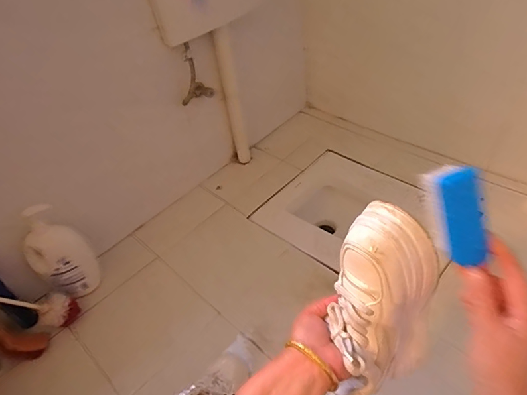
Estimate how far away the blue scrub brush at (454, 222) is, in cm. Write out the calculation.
Edges: (448, 165), (462, 266)
True size parallel to the image plane ≈ 8.8 cm
Size in the image = √((462 - 448)² + (266 - 165)²) = 102 px
Focal length ≈ 390 px
Depth = focal length × true size / size in the image = 390 × 8.8 / 102 = 33.6 cm
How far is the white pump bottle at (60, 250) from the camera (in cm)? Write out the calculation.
Edges: (21, 213), (96, 288)
True size parallel to the image plane ≈ 29.0 cm
Size in the image = √((96 - 21)² + (288 - 213)²) = 106 px
Depth = focal length × true size / size in the image = 390 × 29.0 / 106 = 106.7 cm
